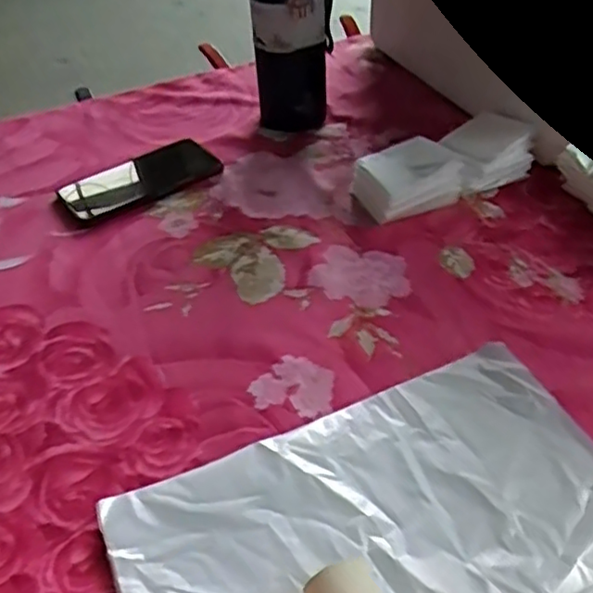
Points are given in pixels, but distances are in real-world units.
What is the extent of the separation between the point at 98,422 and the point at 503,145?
437 mm

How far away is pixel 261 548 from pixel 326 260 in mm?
260

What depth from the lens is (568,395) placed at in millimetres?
458

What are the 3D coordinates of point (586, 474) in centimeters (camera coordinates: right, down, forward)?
(18.1, 11.2, 39.8)

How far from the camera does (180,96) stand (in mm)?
769

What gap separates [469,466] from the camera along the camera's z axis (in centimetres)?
41.5

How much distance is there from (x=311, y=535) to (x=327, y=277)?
23.0 centimetres

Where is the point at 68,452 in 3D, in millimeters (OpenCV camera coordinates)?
(-158, 108, 439)

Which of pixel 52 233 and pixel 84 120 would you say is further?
pixel 84 120

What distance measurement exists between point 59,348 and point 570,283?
425 millimetres

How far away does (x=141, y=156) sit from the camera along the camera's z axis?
26.73 inches

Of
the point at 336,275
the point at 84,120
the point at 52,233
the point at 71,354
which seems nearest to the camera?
the point at 71,354

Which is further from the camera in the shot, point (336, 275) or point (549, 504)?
point (336, 275)

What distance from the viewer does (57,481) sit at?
42.2 centimetres

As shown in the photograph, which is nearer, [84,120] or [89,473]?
[89,473]

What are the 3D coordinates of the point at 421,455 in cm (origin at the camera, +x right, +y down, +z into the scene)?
(8.3, 10.5, 42.1)

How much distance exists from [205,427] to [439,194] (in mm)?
314

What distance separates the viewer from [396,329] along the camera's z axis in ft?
1.652

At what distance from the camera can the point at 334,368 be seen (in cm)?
48.3

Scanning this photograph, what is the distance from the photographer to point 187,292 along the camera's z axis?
1.778 ft

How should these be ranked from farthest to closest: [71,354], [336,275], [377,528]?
[336,275] → [71,354] → [377,528]

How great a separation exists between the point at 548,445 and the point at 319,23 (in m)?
0.468

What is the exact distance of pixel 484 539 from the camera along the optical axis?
0.379 meters
